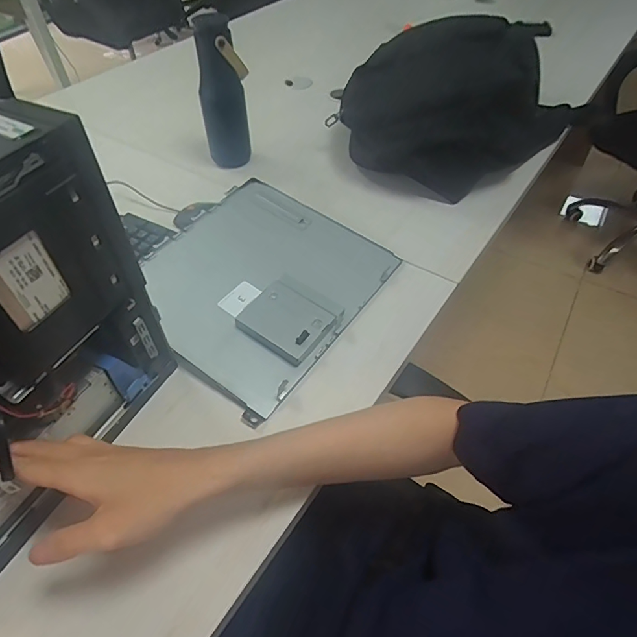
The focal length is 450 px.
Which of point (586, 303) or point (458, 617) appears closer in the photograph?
point (458, 617)

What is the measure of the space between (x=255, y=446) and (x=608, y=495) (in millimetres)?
243

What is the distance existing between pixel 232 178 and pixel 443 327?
93.8cm

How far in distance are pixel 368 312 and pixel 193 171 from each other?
42.7 centimetres

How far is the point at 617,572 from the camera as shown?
267mm

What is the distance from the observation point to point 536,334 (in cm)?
152.5

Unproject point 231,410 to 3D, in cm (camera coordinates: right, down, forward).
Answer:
(-9.1, 9.7, 47.8)

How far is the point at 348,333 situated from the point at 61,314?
0.32m

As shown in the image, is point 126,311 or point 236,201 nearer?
point 126,311

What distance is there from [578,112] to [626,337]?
0.97m

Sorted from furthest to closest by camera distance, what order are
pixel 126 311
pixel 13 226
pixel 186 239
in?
pixel 186 239 > pixel 126 311 > pixel 13 226

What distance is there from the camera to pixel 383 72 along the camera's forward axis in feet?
2.59

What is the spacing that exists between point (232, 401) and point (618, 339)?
1.53 metres

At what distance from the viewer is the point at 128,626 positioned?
14.07 inches

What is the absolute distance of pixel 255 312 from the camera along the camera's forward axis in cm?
53.0

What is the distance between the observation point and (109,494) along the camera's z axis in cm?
31.4

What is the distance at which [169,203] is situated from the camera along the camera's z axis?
0.78 meters

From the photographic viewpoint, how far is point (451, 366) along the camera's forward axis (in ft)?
4.79

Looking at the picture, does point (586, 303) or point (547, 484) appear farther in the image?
point (586, 303)

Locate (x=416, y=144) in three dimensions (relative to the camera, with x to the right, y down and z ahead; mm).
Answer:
(149, -266, 694)

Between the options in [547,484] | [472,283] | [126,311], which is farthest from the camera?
[472,283]

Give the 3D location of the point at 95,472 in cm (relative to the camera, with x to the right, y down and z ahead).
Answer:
(-16.0, 11.0, 32.4)

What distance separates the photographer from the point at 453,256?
668 millimetres
